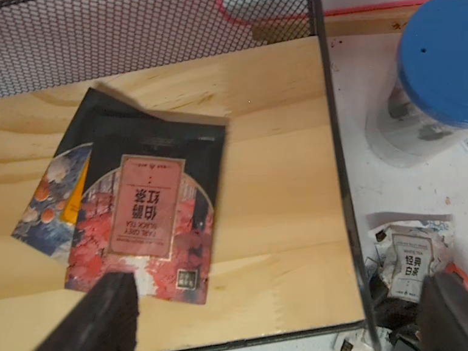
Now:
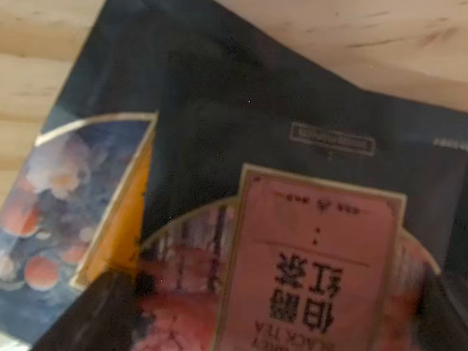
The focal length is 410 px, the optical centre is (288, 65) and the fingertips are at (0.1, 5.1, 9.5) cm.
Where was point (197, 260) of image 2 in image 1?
[104, 198]
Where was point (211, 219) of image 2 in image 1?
[109, 179]
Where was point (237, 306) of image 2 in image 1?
[119, 215]
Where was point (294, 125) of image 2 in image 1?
[143, 137]
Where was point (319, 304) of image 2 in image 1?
[150, 207]
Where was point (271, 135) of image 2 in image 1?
[133, 143]
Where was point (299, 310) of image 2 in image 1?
[143, 212]
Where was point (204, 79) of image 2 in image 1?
[112, 127]
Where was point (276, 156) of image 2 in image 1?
[135, 150]
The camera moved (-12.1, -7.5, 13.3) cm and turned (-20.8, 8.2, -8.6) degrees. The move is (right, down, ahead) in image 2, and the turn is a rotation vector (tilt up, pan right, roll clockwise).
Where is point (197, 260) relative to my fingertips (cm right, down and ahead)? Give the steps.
Same point in image 1: (104, 198)
Lens distortion: small
Without the rotation = (104, 198) rotated by (20.8, -8.2, 8.6) degrees = (29, 15)
Parallax in y = 15 - 260 = -245 px
Pixels from centre = 15 - 65 = -50 px
Depth = (focal length × move down - pixels from centre × move ahead) / parallax = (410 × (-7.5) - (-50) × 13.3) / (-245) = (-3075 - (-665)) / (-245) = -2410 / (-245) = 9.8 cm
Right of the camera ≈ -2.2 cm
Down from the camera ≈ 4.4 cm
From the fingertips = (right, down, depth) - fingertips = (-2.2, 4.4, 9.8) - (0.1, 5.1, 9.5) = (-2.3, -0.7, 0.3) cm
If I closed now, would that point be between the fingertips? maybe
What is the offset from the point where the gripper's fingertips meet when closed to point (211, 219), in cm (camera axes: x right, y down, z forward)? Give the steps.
Same point in image 1: (109, 179)
Lens distortion: small
Without the rotation = (109, 179) rotated by (20.8, -8.2, 8.6) degrees = (34, -4)
Parallax in y = -4 - 219 = -223 px
Pixels from centre = -4 - 65 = -69 px
Depth = (focal length × move down - pixels from centre × move ahead) / parallax = (410 × (-7.5) - (-69) × 13.3) / (-223) = (-3075 - (-917.7)) / (-223) = -2157.3 / (-223) = 9.7 cm
Right of the camera ≈ -1.8 cm
Down from the camera ≈ 3.4 cm
From the fingertips = (right, down, depth) - fingertips = (-1.8, 3.4, 9.7) - (0.1, 5.1, 9.5) = (-1.9, -1.7, 0.2) cm
If I closed now, would that point be between the fingertips? maybe
